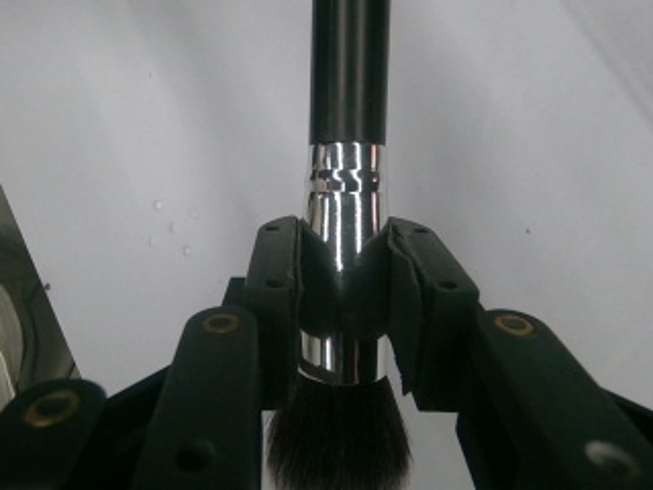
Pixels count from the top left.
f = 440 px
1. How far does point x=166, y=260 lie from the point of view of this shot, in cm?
17
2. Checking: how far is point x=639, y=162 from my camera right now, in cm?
17
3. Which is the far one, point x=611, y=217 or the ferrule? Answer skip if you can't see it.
point x=611, y=217
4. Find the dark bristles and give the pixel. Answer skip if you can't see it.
x=339, y=437
